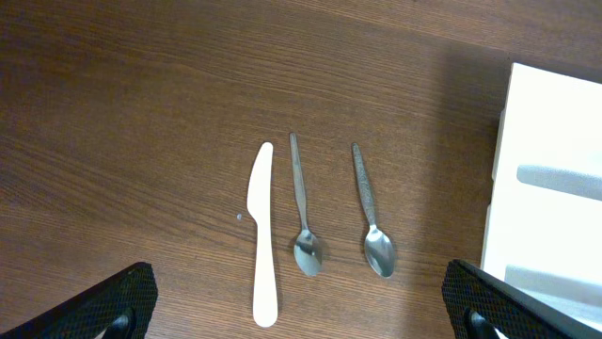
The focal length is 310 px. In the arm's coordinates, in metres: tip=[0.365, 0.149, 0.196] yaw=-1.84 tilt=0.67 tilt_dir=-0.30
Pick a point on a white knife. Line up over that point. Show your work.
White knife: at (258, 196)
Spot straight below the gripper: (296, 250)
Gap right in the picture ≈ -0.038 m
Gap up in the picture ≈ 0.052 m
Picture right, in the arm's axes = (cos(yaw), sin(yaw)) = (cos(-1.84), sin(-1.84)) = (-0.266, -0.964)
Picture up, in the arm's axes = (-sin(yaw), cos(yaw)) = (0.964, -0.266)
Move = gap right × picture right + gap up × picture up = -0.038 × (-0.266, -0.964) + 0.052 × (0.964, -0.266) = (0.060, 0.023) m
Target = tip + move = (0.365, 0.149) + (0.060, 0.023) = (0.425, 0.172) m
Distance to move = √(0.060² + 0.023²) = 0.064 m
Lined up before the move (within 0.02 m)? 0.064 ≥ 0.02, so no
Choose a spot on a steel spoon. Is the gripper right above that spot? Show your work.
Steel spoon: at (379, 249)
Spot straight below the gripper: (296, 250)
Gap right in the picture ≈ 0.082 m
Gap up in the picture ≈ 0.001 m
Picture right, in the arm's axes = (cos(yaw), sin(yaw)) = (cos(-1.84), sin(-1.84)) = (-0.266, -0.964)
Picture up, in the arm's axes = (-sin(yaw), cos(yaw)) = (0.964, -0.266)
Move = gap right × picture right + gap up × picture up = 0.082 × (-0.266, -0.964) + 0.001 × (0.964, -0.266) = (-0.021, -0.079) m
Target = tip + move = (0.365, 0.149) + (-0.021, -0.079) = (0.344, 0.070) m
Distance to move = √((-0.021)² + (-0.079)²) = 0.082 m
Lined up (within 0.02 m)? 0.082 ≥ 0.02, so no
